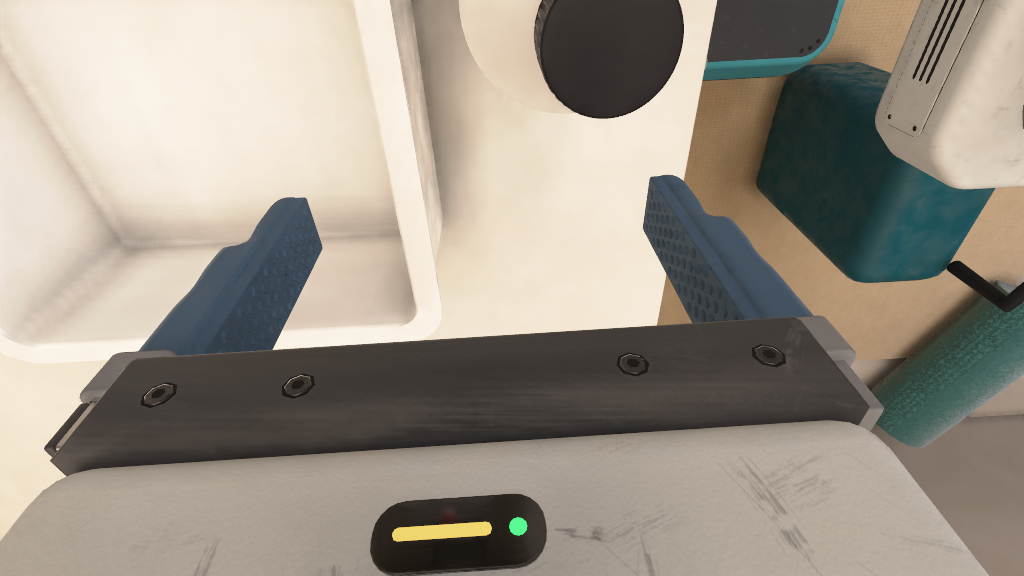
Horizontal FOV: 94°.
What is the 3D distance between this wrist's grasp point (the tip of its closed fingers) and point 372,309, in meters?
0.216

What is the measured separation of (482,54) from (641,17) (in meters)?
0.091

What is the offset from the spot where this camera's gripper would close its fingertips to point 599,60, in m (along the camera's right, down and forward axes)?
(0.034, -0.035, -0.034)

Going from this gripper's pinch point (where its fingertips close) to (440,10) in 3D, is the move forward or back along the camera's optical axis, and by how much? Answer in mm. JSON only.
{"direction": "forward", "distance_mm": 183}

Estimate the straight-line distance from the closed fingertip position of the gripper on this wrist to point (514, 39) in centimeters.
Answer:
6.4

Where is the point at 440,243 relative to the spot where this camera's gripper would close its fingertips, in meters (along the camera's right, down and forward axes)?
(-0.058, -0.018, 0.300)

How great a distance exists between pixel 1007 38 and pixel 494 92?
0.379 meters

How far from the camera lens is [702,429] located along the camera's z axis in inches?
2.52

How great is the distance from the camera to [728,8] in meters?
0.924

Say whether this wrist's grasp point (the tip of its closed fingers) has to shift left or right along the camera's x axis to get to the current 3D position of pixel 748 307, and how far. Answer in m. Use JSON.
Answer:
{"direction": "right", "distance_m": 0.061}

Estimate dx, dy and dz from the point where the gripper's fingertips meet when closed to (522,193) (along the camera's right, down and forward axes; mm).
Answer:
(20, -60, 272)

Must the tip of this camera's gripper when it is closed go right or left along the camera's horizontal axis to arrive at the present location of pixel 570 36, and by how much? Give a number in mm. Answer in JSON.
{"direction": "right", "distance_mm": 25}

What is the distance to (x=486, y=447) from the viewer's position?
0.204 feet

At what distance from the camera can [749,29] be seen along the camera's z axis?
3.109 feet

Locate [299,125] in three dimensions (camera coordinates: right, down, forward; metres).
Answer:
(-0.169, -0.129, 0.382)

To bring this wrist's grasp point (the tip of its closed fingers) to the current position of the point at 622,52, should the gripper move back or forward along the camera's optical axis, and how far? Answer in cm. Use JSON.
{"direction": "back", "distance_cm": 3.5}

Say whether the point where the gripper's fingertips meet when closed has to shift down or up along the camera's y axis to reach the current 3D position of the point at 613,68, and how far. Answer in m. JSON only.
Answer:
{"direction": "up", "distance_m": 0.034}

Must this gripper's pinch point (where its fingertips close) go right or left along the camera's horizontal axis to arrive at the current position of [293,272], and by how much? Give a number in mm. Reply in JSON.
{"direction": "left", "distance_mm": 54}

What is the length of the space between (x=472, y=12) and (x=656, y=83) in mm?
93

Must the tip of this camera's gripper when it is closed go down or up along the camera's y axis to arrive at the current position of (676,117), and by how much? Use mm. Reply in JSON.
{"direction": "up", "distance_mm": 116}
